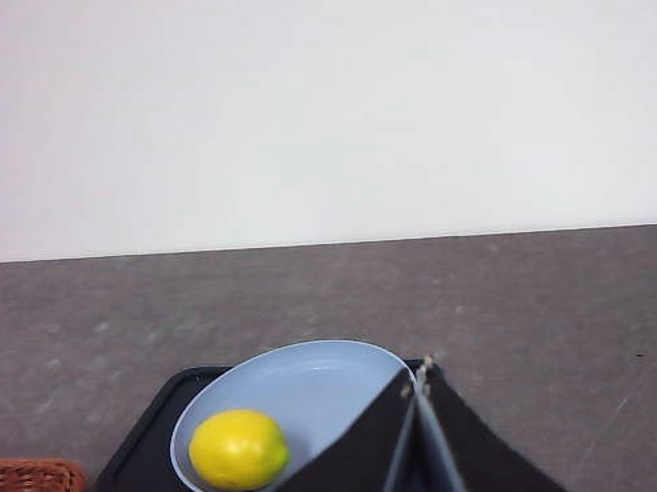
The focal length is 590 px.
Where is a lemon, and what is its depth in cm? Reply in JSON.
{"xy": [238, 449], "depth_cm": 41.5}
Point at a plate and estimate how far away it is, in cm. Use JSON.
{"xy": [314, 383], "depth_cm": 54.3}
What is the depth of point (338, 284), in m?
0.728
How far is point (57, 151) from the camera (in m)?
0.811
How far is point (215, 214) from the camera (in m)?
0.834
